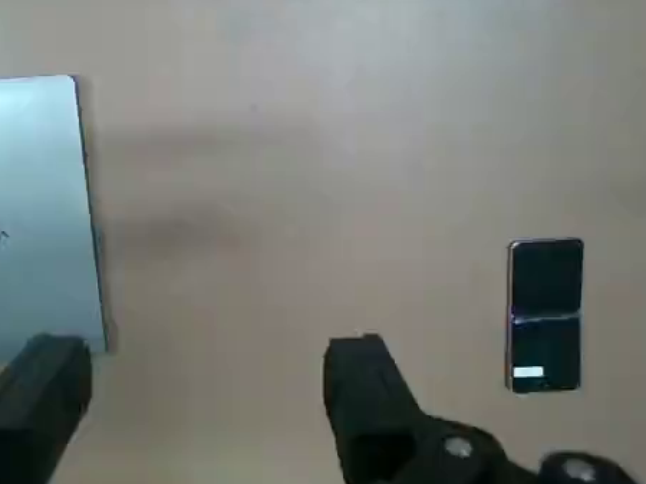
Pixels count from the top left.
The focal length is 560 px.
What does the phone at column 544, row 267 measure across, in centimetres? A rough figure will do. The width of the phone at column 544, row 267 is 8 cm.
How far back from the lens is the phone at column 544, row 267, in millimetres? The distance from the camera to the phone at column 544, row 267 is 568 mm.
